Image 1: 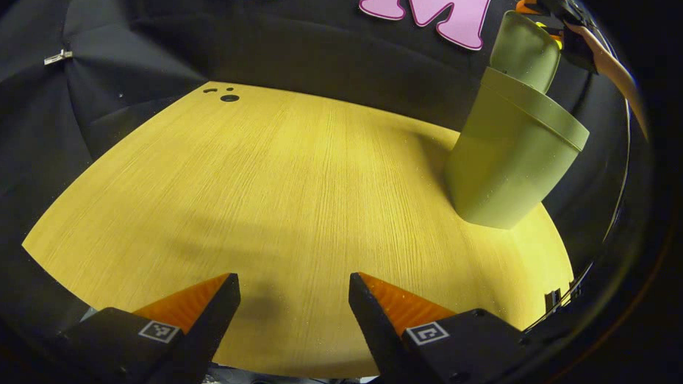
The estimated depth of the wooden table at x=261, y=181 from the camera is 35 centimetres.
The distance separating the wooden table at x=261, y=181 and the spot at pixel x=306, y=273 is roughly 18 centimetres.
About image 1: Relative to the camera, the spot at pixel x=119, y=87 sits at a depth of 40 centimetres.
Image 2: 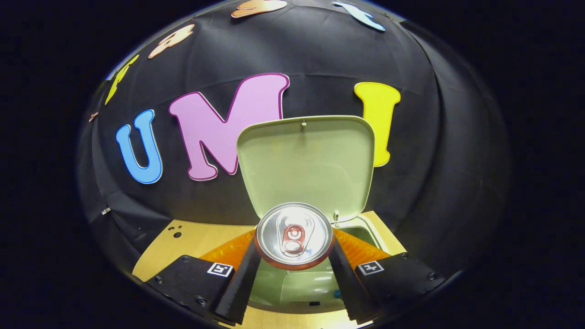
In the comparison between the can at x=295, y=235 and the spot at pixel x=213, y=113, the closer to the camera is the can at x=295, y=235.
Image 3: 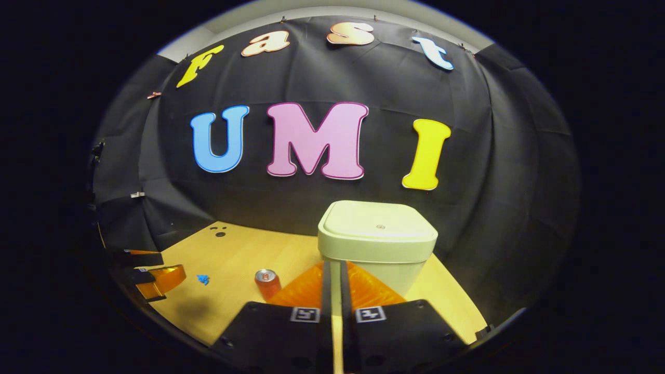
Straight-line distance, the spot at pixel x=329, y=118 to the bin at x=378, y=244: 48 centimetres.
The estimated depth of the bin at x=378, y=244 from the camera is 22 centimetres.
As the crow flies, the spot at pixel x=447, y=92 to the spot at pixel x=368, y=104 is 37 centimetres.
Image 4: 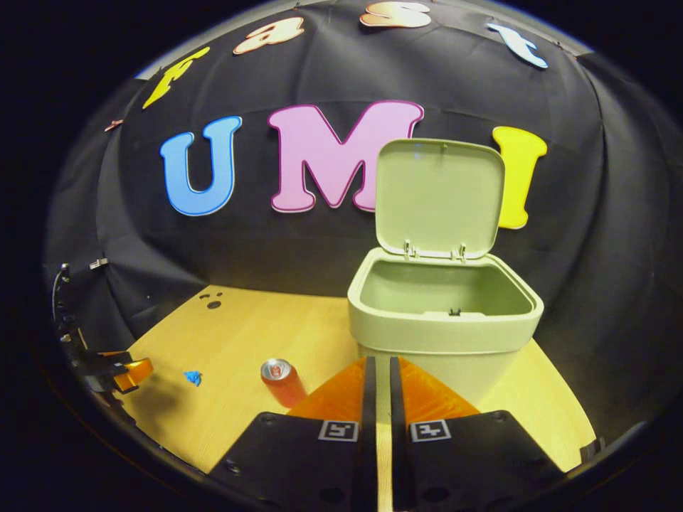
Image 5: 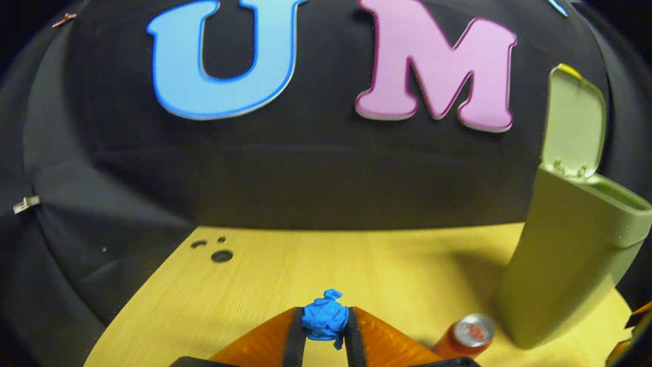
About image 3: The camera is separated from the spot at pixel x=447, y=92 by 44 centimetres.
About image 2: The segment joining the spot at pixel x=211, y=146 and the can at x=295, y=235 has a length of 38 centimetres.
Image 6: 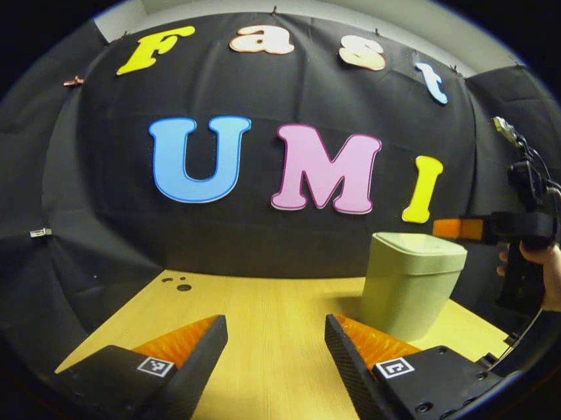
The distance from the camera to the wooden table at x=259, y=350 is 36 centimetres.
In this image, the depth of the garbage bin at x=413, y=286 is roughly 30 centimetres.
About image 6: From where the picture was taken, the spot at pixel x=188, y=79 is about 54 centimetres away.
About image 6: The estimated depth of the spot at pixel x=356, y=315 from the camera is 51 centimetres.
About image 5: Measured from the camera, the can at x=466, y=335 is 17 centimetres away.
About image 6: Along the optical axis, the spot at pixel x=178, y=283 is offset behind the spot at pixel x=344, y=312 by 13 centimetres.
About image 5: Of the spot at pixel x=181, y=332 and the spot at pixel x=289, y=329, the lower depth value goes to the spot at pixel x=289, y=329.
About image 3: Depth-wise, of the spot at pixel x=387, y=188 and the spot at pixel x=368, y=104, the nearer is the spot at pixel x=368, y=104.
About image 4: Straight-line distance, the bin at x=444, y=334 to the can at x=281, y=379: 26 centimetres.
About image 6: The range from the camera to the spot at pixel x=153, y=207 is 63 centimetres.
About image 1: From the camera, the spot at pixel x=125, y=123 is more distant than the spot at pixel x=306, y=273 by 23 centimetres.
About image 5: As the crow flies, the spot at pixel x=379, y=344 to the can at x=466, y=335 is 18 centimetres.
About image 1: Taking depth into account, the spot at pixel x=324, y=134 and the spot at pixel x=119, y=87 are 66 centimetres apart.
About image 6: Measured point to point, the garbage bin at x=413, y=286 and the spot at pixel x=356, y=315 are 28 centimetres apart.
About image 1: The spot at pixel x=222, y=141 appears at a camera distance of 40 centimetres.
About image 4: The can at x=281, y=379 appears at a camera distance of 29 centimetres.
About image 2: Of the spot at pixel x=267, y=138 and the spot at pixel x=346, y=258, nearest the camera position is the spot at pixel x=346, y=258.
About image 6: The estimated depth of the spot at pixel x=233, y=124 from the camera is 60 centimetres.
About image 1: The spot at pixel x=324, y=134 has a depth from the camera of 51 centimetres.
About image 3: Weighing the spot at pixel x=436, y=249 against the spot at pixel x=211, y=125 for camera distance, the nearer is the spot at pixel x=211, y=125.
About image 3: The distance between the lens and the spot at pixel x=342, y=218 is 29 centimetres.
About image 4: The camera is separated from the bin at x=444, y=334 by 16 centimetres.
